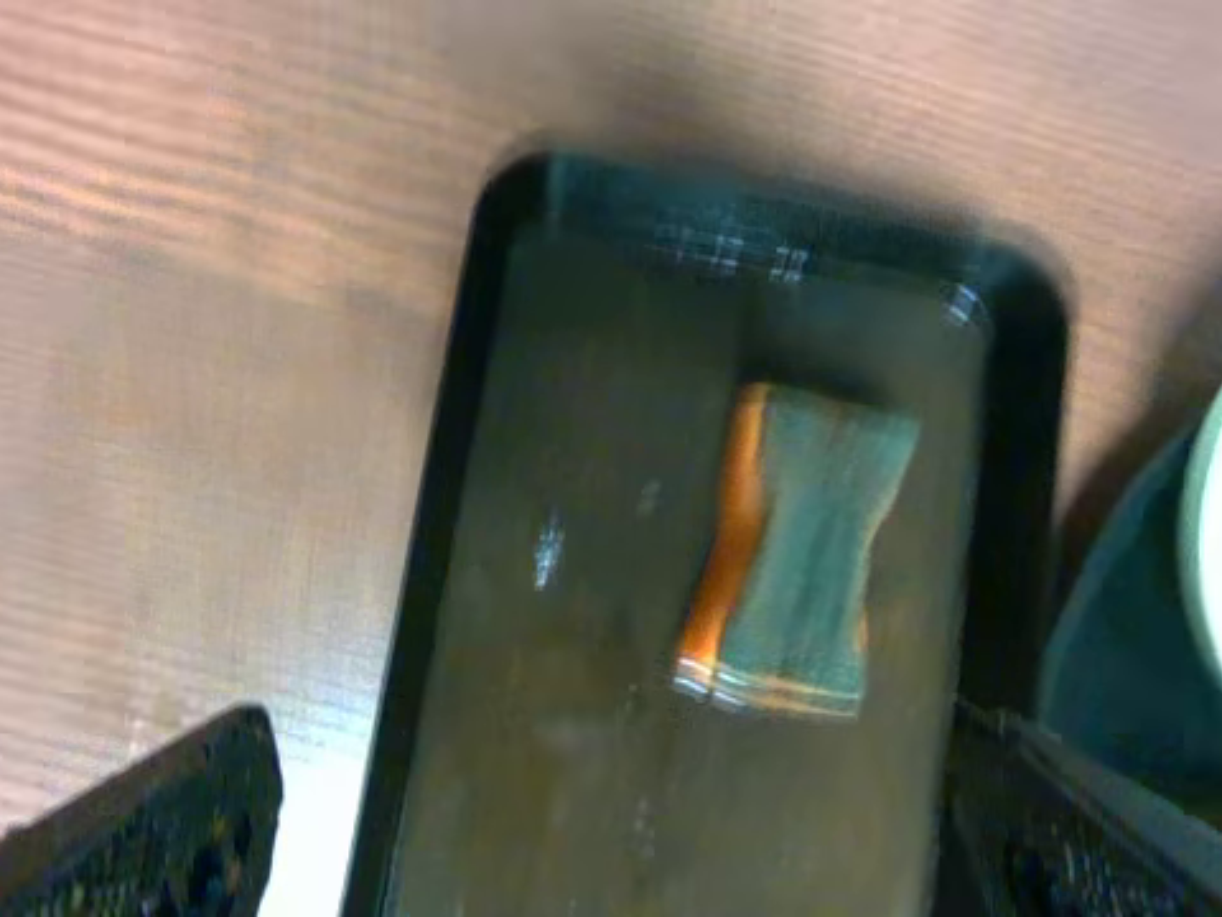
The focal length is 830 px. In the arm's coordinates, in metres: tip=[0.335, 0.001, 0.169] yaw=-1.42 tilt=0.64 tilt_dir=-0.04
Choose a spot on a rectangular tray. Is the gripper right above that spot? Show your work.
Rectangular tray: at (449, 513)
Spot straight below the gripper: (543, 658)
Error right in the picture ≈ -0.032 m
Error up in the picture ≈ 0.045 m
Picture right, in the arm's axes = (cos(yaw), sin(yaw)) = (cos(-1.42), sin(-1.42)) = (0.150, -0.989)
Picture up, in the arm's axes = (-sin(yaw), cos(yaw)) = (0.989, 0.150)
Move = error right × picture right + error up × picture up = -0.032 × (0.150, -0.989) + 0.045 × (0.989, 0.150) = (0.040, 0.038) m
Goal = tip + move = (0.335, 0.001) + (0.040, 0.038) = (0.375, 0.039) m
Distance to move = √(0.040² + 0.038²) = 0.055 m
Lined up (within 0.02 m)? 0.055 ≥ 0.02, so no
